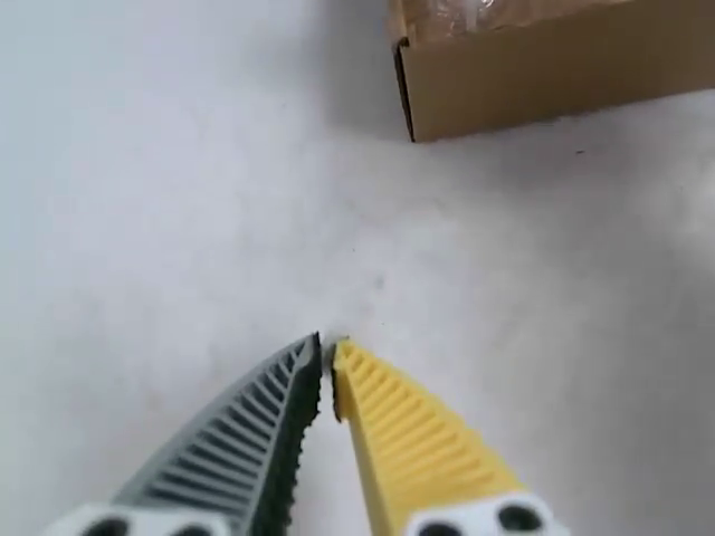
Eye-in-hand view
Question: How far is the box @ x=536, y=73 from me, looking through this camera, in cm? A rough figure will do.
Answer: Roughly 17 centimeters from the viewpoint.

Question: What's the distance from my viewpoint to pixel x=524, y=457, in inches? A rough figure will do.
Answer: Maybe 6 inches.

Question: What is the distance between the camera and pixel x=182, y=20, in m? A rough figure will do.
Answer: About 0.28 meters from the camera.

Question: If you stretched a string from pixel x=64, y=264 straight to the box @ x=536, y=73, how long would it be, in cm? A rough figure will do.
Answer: Roughly 21 centimeters in a straight line.

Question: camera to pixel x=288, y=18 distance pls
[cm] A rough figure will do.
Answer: 27 centimeters.

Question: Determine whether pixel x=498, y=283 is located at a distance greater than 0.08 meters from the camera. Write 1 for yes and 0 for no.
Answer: 1

